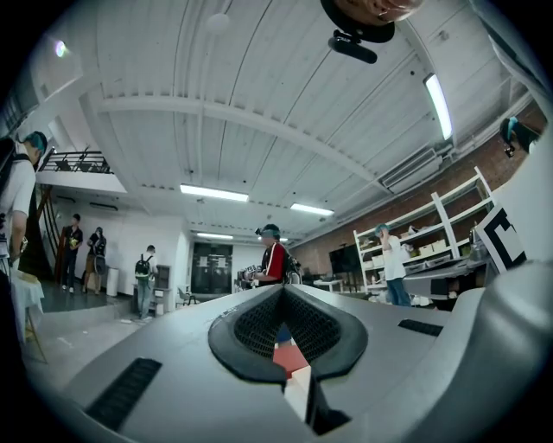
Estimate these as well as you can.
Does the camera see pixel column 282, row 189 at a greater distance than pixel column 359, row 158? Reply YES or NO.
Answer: YES.
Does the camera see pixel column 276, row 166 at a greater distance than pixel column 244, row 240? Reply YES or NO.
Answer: NO.
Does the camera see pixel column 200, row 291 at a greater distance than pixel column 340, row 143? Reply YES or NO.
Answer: YES.
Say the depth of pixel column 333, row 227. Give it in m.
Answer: 4.71
